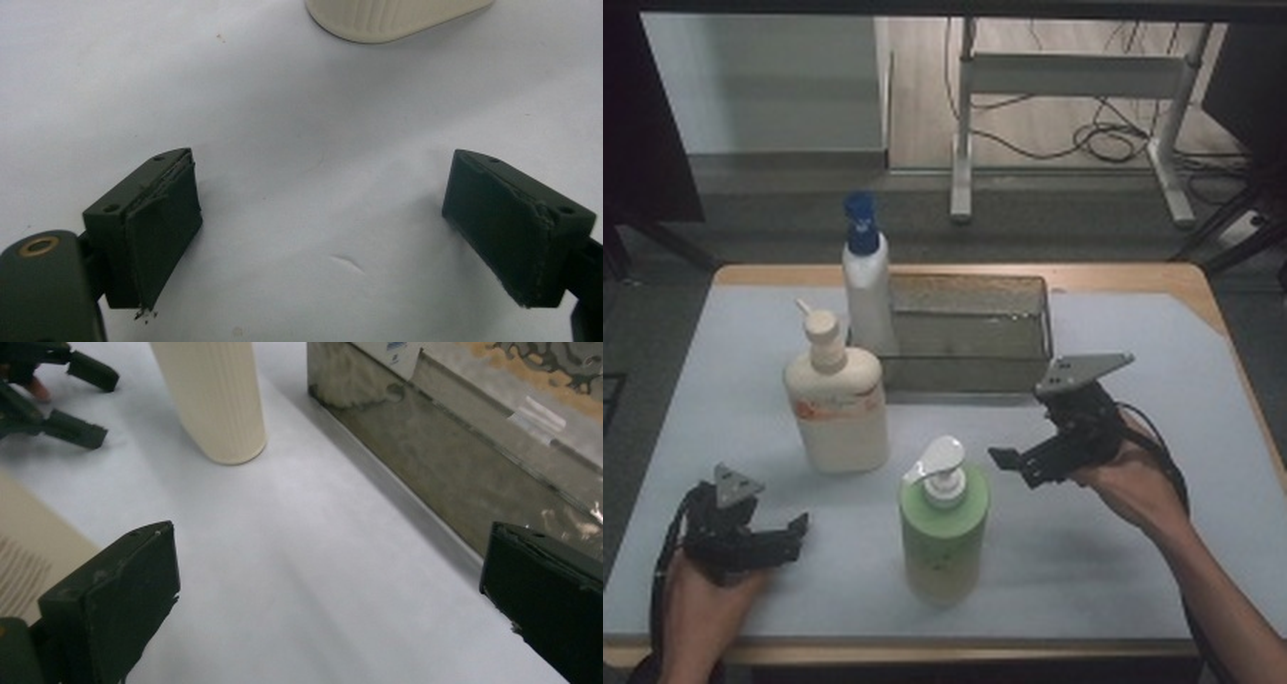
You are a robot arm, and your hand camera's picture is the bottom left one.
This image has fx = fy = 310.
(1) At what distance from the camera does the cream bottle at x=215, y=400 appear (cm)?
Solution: 20.8 cm
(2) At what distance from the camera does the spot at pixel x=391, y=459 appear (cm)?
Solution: 24.0 cm
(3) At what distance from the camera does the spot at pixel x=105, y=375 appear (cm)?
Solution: 30.5 cm
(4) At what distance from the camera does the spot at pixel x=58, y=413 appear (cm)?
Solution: 24.0 cm
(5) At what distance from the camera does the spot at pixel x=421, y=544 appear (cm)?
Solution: 21.5 cm
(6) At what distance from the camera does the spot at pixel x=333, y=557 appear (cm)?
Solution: 21.2 cm
